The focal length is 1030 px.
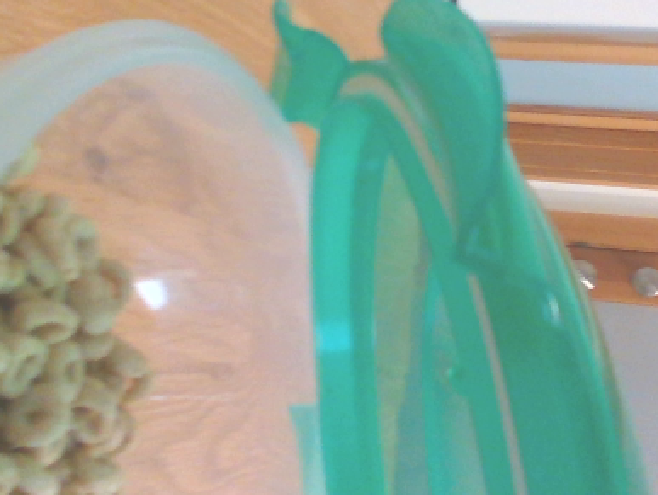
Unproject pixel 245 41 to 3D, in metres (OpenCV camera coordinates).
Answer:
(-0.034, -0.083, 0.417)

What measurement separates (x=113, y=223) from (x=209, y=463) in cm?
12.8

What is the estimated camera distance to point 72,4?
30.8cm

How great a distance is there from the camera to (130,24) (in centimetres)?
33.0

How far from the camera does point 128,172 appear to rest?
33.1 centimetres

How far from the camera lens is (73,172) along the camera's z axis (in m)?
0.310

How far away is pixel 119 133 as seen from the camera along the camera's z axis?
31.9cm

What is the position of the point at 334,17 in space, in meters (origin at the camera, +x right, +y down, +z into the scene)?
(0.002, -0.115, 0.512)

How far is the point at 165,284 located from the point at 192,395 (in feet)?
0.176

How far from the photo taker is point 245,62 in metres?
0.420

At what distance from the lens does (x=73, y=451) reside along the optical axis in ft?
0.934

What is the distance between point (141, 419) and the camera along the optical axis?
0.364 m

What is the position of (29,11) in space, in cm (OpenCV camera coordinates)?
(-8.2, -6.6, 29.1)

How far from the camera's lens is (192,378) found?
399 millimetres

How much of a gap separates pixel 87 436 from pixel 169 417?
10.1 centimetres
